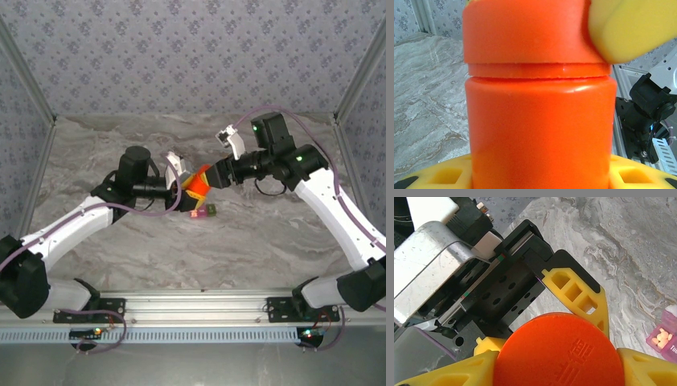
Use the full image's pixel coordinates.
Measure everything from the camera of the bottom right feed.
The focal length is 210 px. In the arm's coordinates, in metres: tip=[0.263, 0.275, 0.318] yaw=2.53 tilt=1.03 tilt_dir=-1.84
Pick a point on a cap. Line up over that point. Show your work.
Cap: at (561, 361)
Going straight down, the gripper lands at: (558, 360)
Gap right in the picture ~ 0.011 m
Gap up in the picture ~ -0.003 m
Picture right, in the arm's axes = (cos(yaw), sin(yaw)) = (cos(2.53), sin(2.53)) = (-0.819, 0.574)
Picture up, in the arm's axes = (-sin(yaw), cos(yaw)) = (-0.574, -0.819)
Move = gap right * picture right + gap up * picture up = 0.011 * (-0.819, 0.574) + (-0.003) * (-0.574, -0.819) = (-0.007, 0.009) m
Target = tip + move = (0.263, 0.275) + (-0.007, 0.009) = (0.256, 0.284) m
Length of the move = sqrt((-0.007)**2 + 0.009**2) = 0.011 m
Lined up before the move (within 0.02 m)? 0.011 < 0.02, so yes
